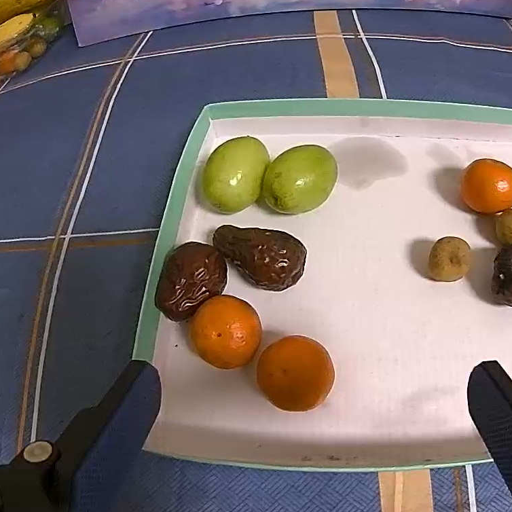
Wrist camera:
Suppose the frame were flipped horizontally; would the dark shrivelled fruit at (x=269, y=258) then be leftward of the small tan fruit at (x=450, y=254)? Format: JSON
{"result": "no"}
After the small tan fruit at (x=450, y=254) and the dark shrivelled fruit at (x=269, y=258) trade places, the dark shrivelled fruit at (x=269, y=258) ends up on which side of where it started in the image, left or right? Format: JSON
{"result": "right"}
